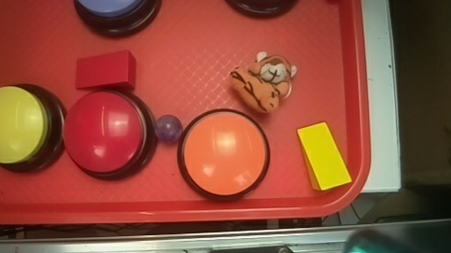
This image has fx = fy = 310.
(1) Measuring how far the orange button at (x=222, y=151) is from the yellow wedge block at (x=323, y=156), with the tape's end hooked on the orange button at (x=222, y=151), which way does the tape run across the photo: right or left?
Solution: Right
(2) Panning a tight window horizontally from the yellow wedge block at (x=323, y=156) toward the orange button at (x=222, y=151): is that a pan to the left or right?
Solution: Left
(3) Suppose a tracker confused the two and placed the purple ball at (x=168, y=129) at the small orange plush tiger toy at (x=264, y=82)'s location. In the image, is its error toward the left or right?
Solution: Right
